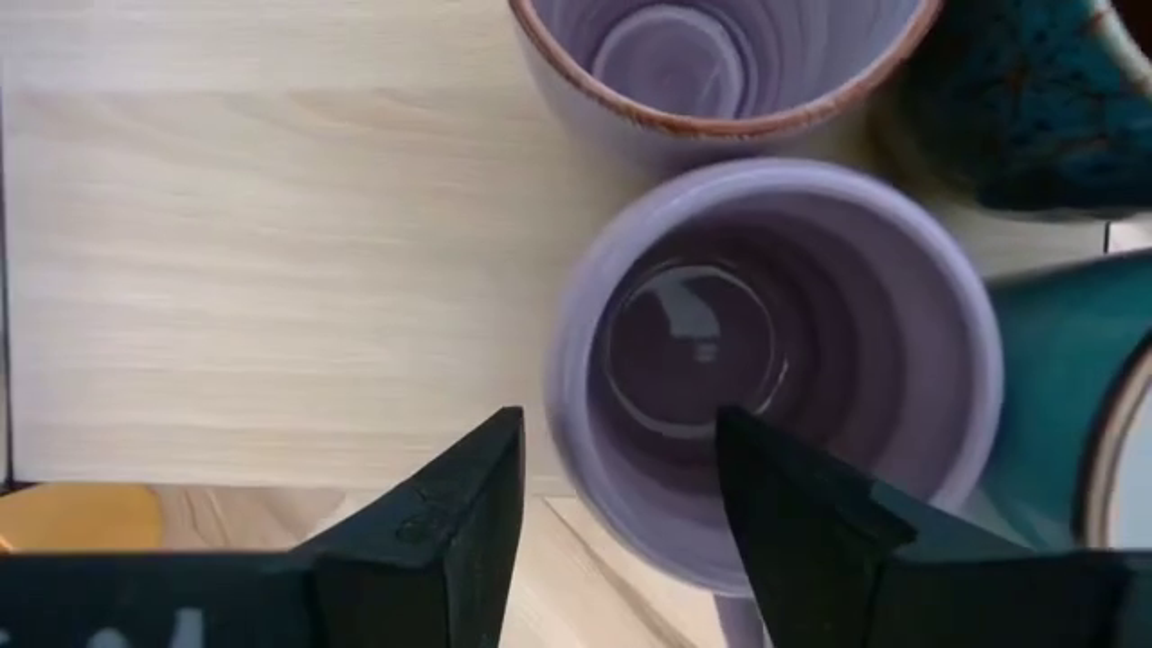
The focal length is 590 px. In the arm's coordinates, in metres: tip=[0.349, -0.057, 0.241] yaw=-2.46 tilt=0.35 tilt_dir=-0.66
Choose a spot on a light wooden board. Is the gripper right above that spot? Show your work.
Light wooden board: pixel (310, 200)
Spot straight below the gripper: (624, 381)
Error right in the picture ≈ -0.118 m
Error up in the picture ≈ 0.065 m
Picture right, in the arm's axes = (cos(yaw), sin(yaw)) = (cos(-2.46), sin(-2.46)) = (-0.777, -0.630)
Picture up, in the arm's axes = (-sin(yaw), cos(yaw)) = (0.630, -0.777)
Move = error right · picture right + error up · picture up = -0.118 · (-0.777, -0.630) + 0.065 · (0.630, -0.777) = (0.133, 0.024) m
Goal = tip + move = (0.349, -0.057) + (0.133, 0.024) = (0.482, -0.033) m
Distance to move = √(0.133² + 0.024²) = 0.135 m
Lined up (within 0.02 m)? 0.135 ≥ 0.02, so no
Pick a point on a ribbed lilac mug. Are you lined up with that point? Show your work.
Ribbed lilac mug: pixel (778, 296)
Spot straight below the gripper: (624, 381)
Error right in the picture ≈ 0.044 m
Error up in the picture ≈ 0.027 m
Picture right, in the arm's axes = (cos(yaw), sin(yaw)) = (cos(-2.46), sin(-2.46)) = (-0.777, -0.630)
Picture up, in the arm's axes = (-sin(yaw), cos(yaw)) = (0.630, -0.777)
Move = error right · picture right + error up · picture up = 0.044 · (-0.777, -0.630) + 0.027 · (0.630, -0.777) = (-0.017, -0.049) m
Goal = tip + move = (0.349, -0.057) + (-0.017, -0.049) = (0.332, -0.106) m
Distance to move = √((-0.017)² + (-0.049)²) = 0.052 m
Lined up (within 0.02 m)? 0.052 ≥ 0.02, so no
